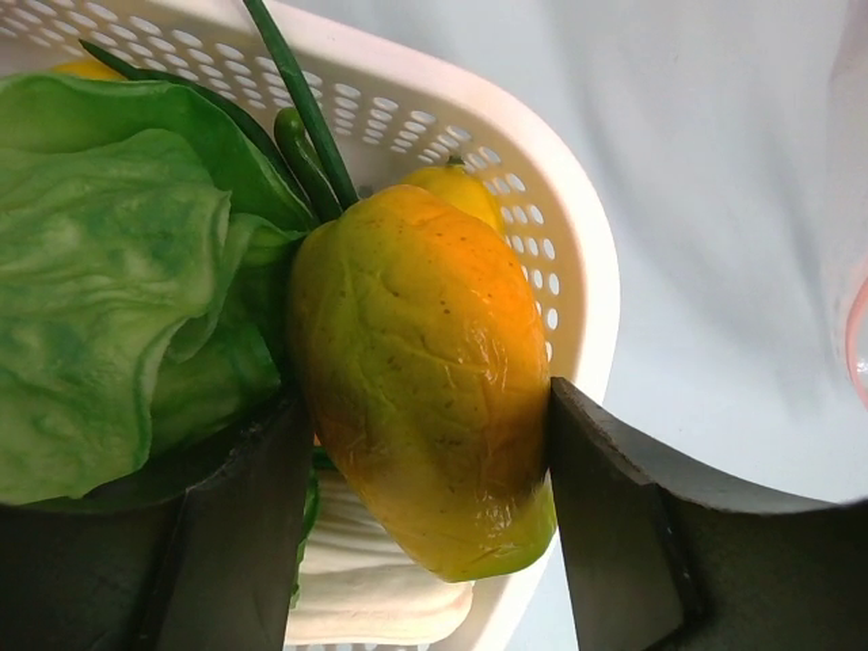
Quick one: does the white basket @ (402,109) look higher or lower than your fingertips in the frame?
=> Higher.
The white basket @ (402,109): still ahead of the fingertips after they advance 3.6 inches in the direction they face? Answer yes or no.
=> No.
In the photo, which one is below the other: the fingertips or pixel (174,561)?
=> Pixel (174,561).
